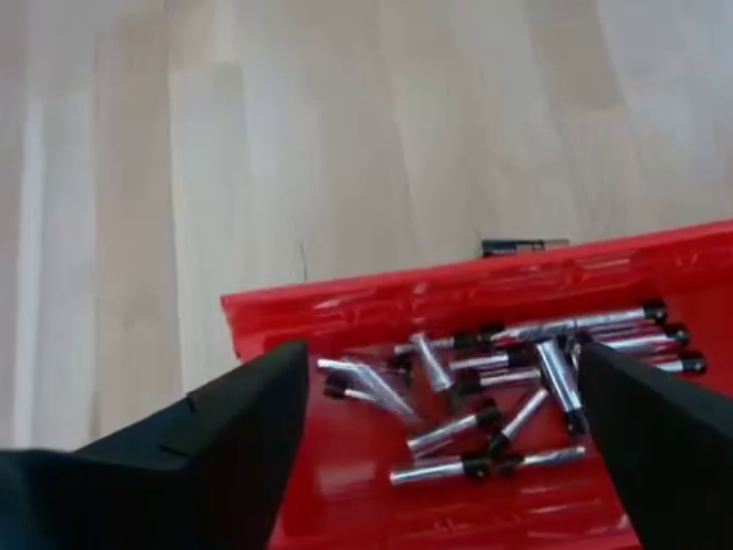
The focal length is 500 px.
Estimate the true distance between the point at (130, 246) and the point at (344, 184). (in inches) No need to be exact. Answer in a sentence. The straight-line distance between the point at (130, 246) and the point at (344, 184) is 5in.
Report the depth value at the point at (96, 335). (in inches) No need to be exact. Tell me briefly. Measured from the camera, the point at (96, 335) is 11in away.
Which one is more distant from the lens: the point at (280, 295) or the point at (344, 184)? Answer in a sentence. Given the point at (280, 295) and the point at (344, 184), the farther one from the lens is the point at (344, 184).
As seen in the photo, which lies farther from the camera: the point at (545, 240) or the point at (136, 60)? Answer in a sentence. Of the point at (545, 240) and the point at (136, 60), the one sitting further away is the point at (136, 60).
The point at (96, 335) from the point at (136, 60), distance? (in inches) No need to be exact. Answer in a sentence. The point at (136, 60) lies at a distance from the point at (96, 335) of about 7in.
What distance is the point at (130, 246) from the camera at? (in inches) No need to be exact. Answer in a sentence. Along the camera's viewing axis, the point at (130, 246) is 12in out.
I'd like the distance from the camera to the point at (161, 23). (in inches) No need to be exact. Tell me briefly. The depth at the point at (161, 23) is 13in.
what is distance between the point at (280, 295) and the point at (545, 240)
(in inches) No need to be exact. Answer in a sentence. As the crow flies, the point at (280, 295) to the point at (545, 240) is 7in.
